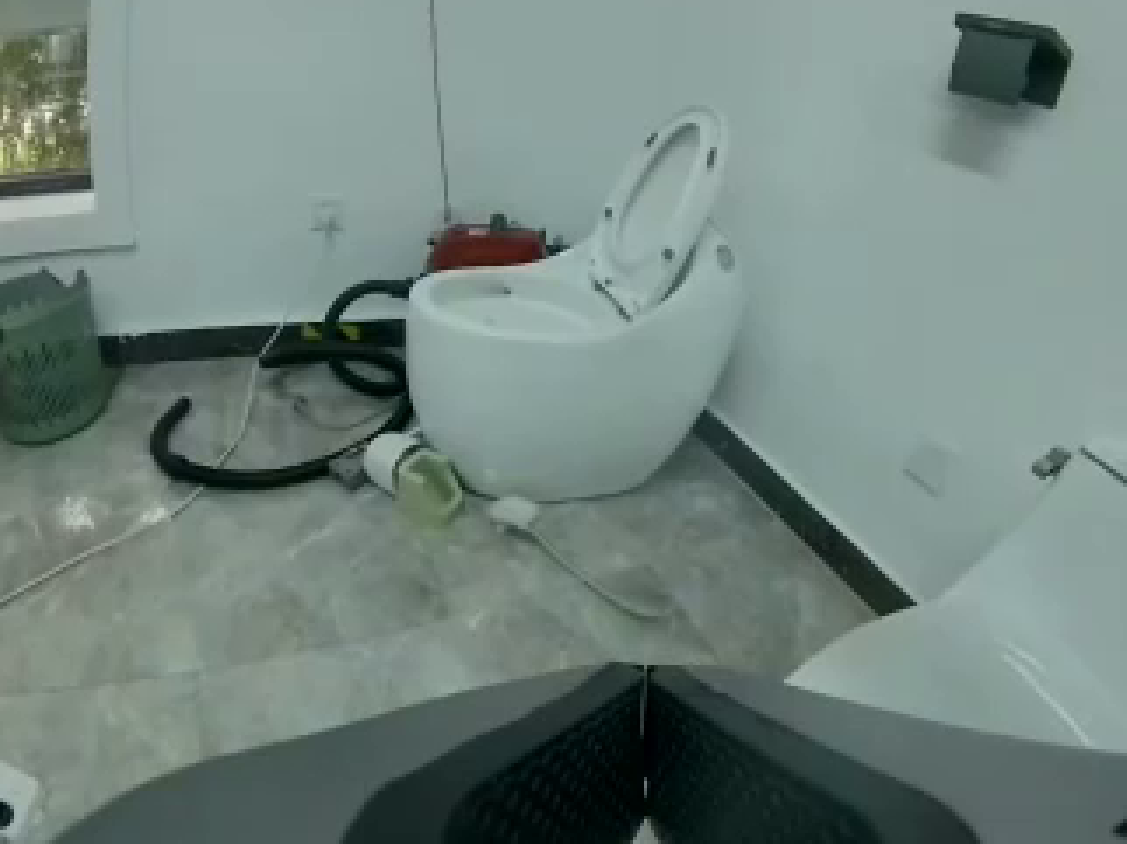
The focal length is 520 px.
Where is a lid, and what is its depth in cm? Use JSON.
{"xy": [663, 239], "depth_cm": 94.6}
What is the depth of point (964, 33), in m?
0.691
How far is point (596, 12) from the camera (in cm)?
130.1
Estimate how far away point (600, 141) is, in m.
1.517
